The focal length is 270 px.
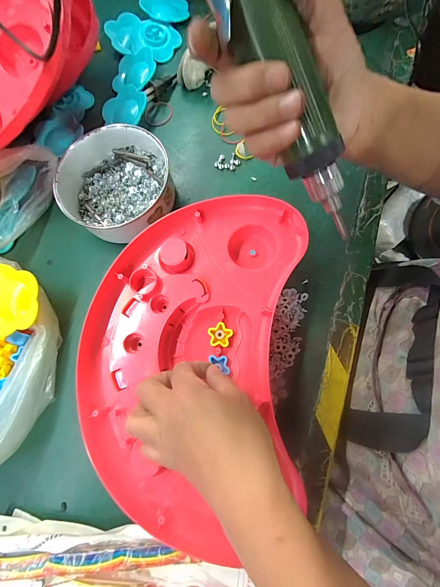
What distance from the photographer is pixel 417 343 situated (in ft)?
0.80

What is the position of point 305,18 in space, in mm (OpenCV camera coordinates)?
(52, -167, 165)

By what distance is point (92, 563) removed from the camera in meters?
0.26

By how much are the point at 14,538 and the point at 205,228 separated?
377 millimetres

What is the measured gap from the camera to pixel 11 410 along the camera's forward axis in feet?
0.93

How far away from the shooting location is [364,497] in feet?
0.94

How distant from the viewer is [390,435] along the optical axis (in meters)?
0.24

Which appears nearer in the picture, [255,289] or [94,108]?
[255,289]

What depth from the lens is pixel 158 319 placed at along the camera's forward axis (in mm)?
303

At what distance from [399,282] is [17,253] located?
1.668ft

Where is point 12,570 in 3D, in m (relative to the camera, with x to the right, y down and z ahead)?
(-0.198, 0.265, 0.260)

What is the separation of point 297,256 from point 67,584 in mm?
396

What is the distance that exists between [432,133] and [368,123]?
0.200ft

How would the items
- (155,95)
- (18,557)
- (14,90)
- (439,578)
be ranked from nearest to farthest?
(439,578), (18,557), (14,90), (155,95)

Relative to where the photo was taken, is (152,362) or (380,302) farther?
(380,302)

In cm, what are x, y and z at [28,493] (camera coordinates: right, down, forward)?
(-20.8, 21.8, 29.7)

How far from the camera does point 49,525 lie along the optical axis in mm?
274

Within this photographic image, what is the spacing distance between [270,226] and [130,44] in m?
0.38

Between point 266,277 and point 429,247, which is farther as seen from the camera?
point 429,247

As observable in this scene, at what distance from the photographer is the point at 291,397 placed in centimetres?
29.8

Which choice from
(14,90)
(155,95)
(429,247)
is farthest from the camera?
(429,247)

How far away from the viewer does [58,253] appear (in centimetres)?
36.6

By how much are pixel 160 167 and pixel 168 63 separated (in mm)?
216
